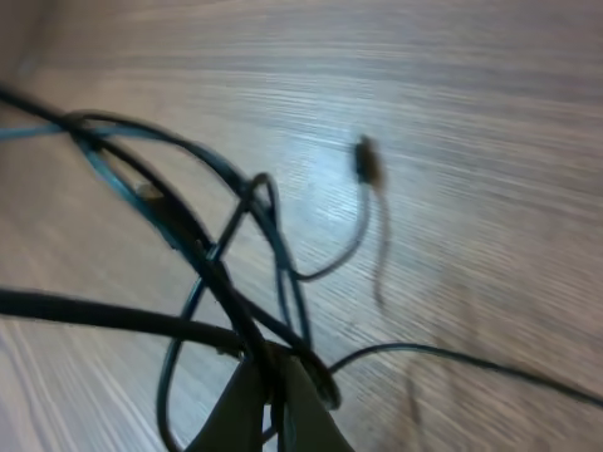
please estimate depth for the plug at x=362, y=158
25.0 cm
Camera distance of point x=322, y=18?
29.5 cm
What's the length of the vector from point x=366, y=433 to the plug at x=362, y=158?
15.3 cm
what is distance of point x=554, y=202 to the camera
19.1 cm
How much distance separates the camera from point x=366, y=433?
21.1 cm
